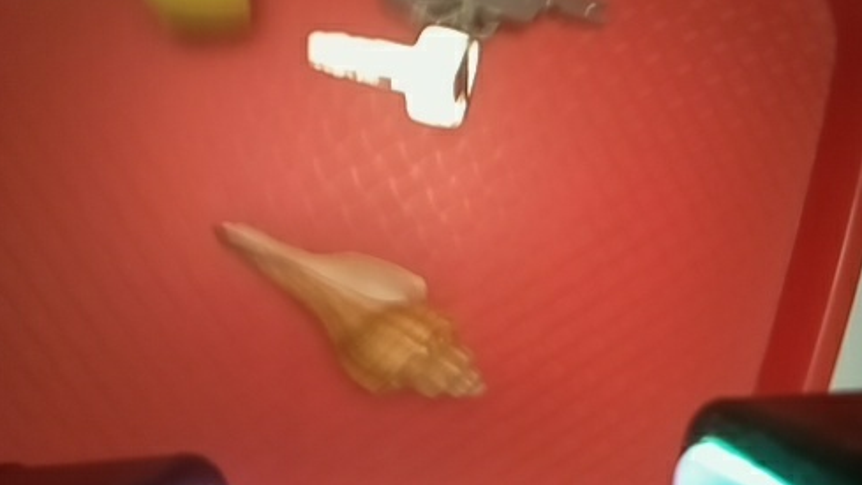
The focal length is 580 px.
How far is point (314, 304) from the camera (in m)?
0.16
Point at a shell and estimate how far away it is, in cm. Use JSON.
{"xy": [393, 343], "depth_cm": 14.8}
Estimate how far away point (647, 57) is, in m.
0.19
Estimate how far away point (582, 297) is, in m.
0.19
